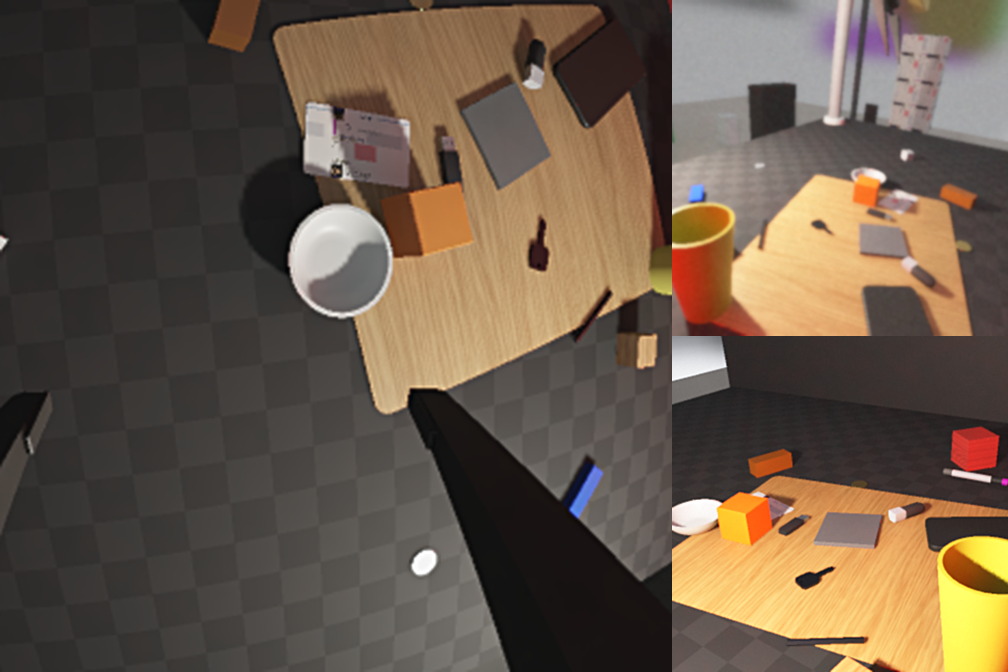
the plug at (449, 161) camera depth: 433 mm
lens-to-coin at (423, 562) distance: 472 mm
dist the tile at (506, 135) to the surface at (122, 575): 466 mm
